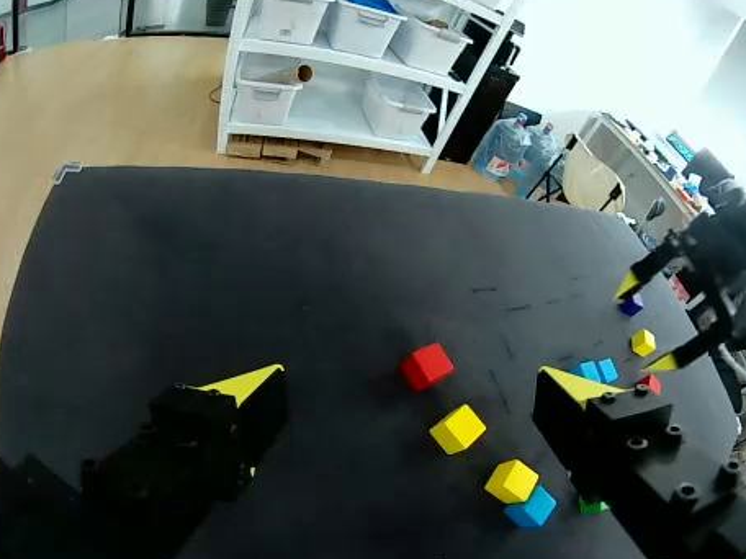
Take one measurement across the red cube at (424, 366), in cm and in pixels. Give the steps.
Real size ≈ 4.0 cm
Opposite edges: (407, 378), (445, 353)
Size in pixels = √((445 − 407)² + (378 − 353)²) = 45 px
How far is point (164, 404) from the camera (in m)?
0.060
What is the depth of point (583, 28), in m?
1.954
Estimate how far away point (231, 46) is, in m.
1.036
